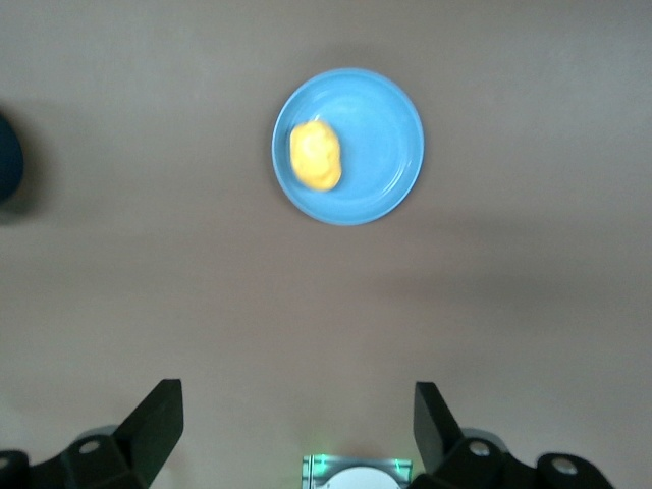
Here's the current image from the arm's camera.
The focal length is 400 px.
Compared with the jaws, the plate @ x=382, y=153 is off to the right.
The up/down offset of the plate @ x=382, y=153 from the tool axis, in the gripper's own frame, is 0.141 m up.
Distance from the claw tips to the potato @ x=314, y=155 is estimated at 0.368 m.
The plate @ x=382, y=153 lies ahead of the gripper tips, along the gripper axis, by 0.388 m.
